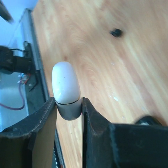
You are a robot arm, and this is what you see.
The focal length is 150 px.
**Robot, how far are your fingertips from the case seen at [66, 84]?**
3.5 centimeters

